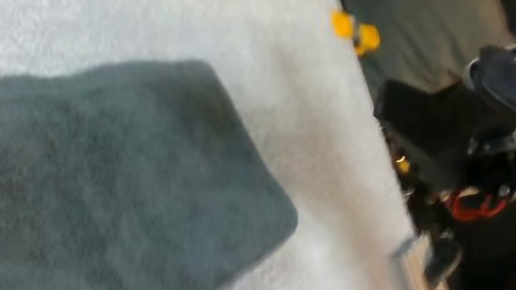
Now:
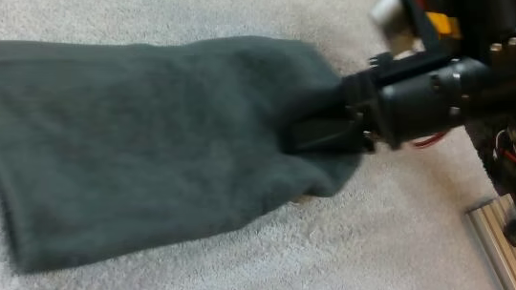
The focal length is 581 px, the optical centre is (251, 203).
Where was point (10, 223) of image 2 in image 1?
out of view
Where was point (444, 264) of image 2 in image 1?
out of view
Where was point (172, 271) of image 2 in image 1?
out of view
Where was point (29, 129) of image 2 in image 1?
out of view
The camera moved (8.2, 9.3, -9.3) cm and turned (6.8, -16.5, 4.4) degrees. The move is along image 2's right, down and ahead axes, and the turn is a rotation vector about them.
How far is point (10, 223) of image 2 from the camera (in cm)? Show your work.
Same point in image 1: out of view, so can't triangulate
Estimated depth ≈ 33.0 cm
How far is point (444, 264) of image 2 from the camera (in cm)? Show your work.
Same point in image 1: out of view, so can't triangulate
Estimated depth ≈ 54.6 cm
